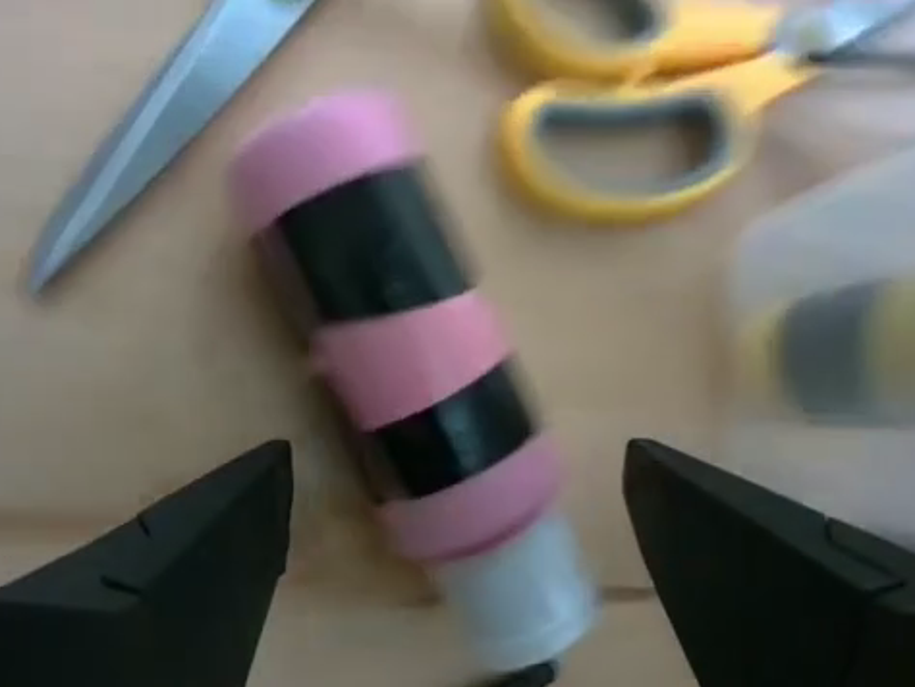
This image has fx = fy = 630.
Taking error as where the robot ended minus where it should be, in image x increasing rightward: if it should be at the blurred yellow-and-black bottle at (904, 348) but ended at the pink-and-black paint bottle at (402, 367), is the error negative or positive?
Answer:
negative
If the arm must stay on the far side of the pink-and-black paint bottle at (402, 367) from the blurred yellow-and-black bottle at (904, 348), which side of the pink-and-black paint bottle at (402, 367) should it be on, left or right?
Answer:
left
